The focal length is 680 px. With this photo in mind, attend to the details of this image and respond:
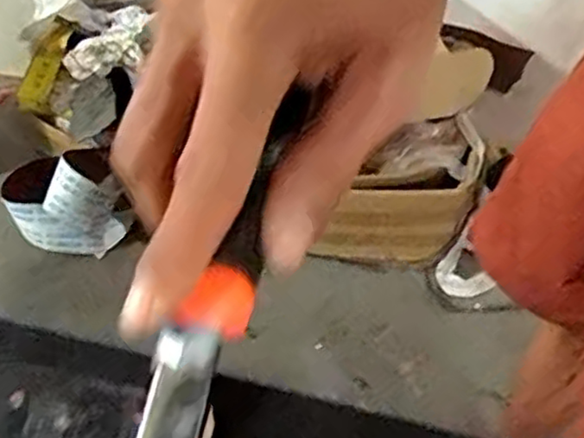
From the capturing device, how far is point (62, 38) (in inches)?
61.75

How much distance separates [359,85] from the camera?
19.8 centimetres

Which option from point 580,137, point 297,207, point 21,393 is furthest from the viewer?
point 580,137

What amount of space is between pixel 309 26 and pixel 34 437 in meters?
0.130

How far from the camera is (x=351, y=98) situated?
199 mm

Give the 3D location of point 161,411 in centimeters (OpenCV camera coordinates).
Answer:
(-3.4, 5.0, 17.0)

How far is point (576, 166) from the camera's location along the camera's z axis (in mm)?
646

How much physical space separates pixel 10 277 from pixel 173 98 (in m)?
1.295

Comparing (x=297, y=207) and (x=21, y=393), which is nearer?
(x=21, y=393)

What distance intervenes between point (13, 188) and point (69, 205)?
0.152m

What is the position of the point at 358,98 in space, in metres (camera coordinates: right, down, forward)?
(0.017, -0.033, 0.199)

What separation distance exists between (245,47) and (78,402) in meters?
0.103

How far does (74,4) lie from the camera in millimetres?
1581

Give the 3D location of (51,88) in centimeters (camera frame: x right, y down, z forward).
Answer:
(-54.1, -29.1, 147.8)

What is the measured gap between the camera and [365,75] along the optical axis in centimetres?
19.7

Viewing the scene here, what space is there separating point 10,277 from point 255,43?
132.3 cm

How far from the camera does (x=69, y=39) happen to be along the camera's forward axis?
1.577 metres

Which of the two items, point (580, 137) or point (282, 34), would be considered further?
point (580, 137)

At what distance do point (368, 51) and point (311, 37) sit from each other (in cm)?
1.9

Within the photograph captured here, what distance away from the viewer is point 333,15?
187 mm

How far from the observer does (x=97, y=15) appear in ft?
5.319

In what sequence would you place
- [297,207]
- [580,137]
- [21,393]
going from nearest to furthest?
1. [21,393]
2. [297,207]
3. [580,137]
